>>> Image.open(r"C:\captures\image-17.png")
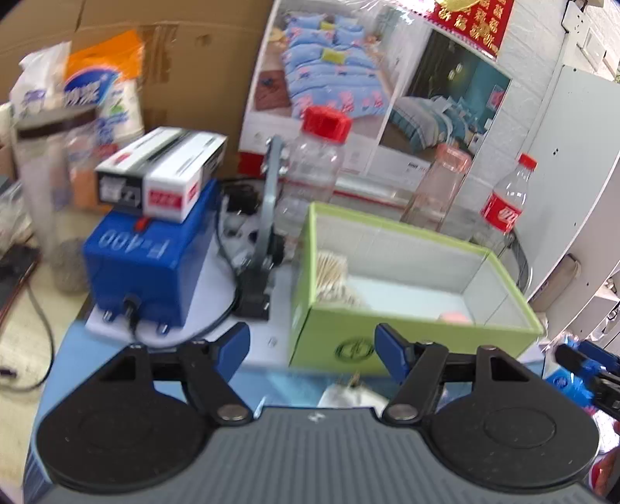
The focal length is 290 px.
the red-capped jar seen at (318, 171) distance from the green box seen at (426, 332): 21.2 cm
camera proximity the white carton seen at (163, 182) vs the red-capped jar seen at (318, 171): the white carton
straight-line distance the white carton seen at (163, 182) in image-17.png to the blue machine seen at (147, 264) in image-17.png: 7.1 cm
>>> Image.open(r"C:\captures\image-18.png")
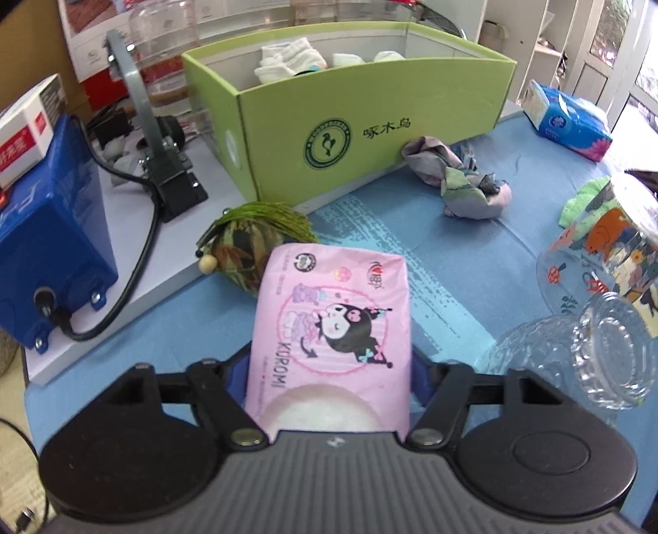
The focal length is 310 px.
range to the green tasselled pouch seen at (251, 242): 15.0 cm
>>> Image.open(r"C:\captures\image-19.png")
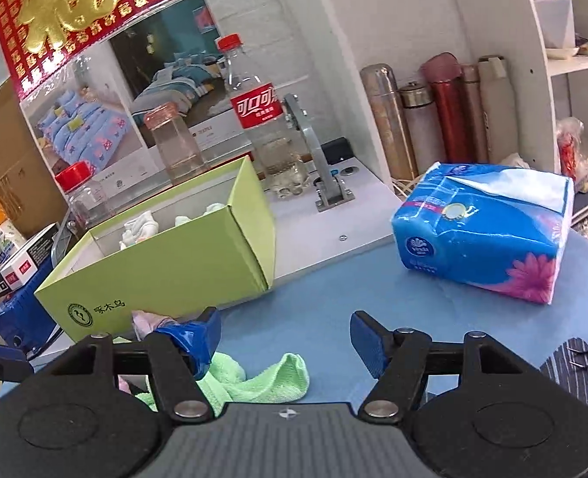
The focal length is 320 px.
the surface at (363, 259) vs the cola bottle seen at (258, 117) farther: the cola bottle seen at (258, 117)
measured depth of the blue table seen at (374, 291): 26.3 cm
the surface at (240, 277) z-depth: 28.2 cm
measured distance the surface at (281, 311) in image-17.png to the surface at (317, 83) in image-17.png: 30.5 cm
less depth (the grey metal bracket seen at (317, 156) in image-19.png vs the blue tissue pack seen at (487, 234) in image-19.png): the blue tissue pack
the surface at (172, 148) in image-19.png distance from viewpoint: 41.5 cm
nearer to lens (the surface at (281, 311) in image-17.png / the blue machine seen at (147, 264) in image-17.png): the blue machine seen at (147, 264) in image-17.png
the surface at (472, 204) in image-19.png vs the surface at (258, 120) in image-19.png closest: the surface at (472, 204) in image-19.png
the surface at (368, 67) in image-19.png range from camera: 48.3 cm
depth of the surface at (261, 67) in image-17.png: 32.0 cm
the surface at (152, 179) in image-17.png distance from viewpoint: 21.3 cm
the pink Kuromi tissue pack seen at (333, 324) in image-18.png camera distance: 12.4 cm
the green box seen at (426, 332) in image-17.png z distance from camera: 22.9 cm
